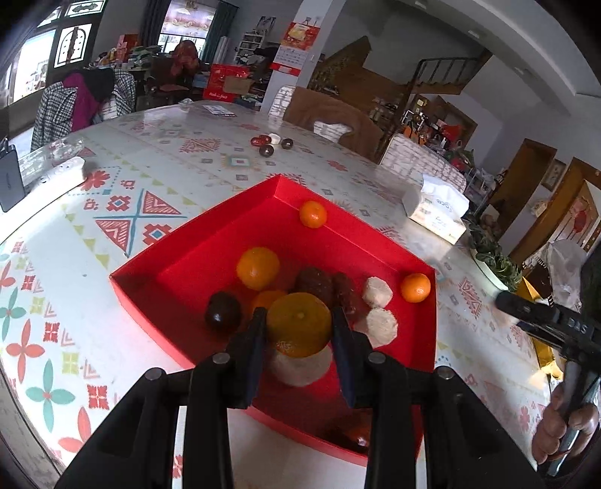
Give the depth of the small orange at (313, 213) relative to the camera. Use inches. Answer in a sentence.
The distance between the lens and the small orange at (313, 213) is 10 inches.

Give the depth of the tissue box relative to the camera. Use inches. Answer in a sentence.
The distance between the lens and the tissue box is 16 inches.

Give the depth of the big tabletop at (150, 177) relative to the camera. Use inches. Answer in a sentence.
The distance between the lens and the big tabletop is 10 inches.

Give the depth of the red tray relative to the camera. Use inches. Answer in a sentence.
The distance between the lens and the red tray is 7 inches.

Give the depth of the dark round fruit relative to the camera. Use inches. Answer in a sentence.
The distance between the lens and the dark round fruit is 6 inches.

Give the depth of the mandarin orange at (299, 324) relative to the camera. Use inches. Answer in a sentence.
The distance between the lens and the mandarin orange at (299, 324) is 4 inches.

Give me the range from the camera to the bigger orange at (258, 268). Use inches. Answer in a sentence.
Looking through the camera, the bigger orange at (258, 268) is about 7 inches away.

